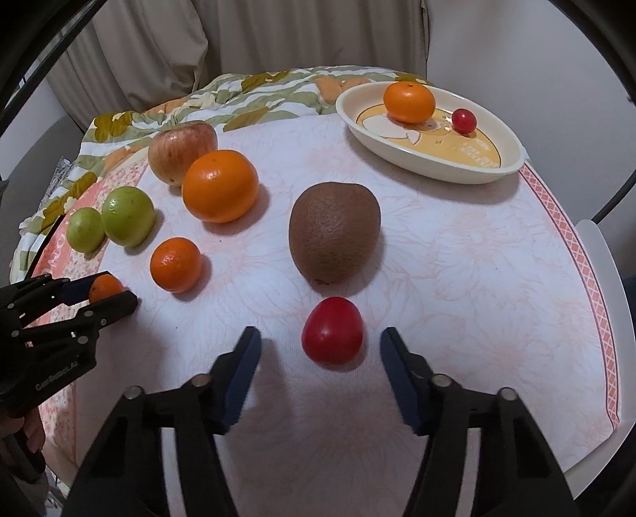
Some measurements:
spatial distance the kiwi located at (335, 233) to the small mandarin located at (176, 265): 9.7 centimeters
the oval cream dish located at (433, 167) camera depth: 15.3 centimeters
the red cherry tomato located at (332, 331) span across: 2.9 centimeters
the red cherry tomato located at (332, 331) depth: 10.9 centimeters
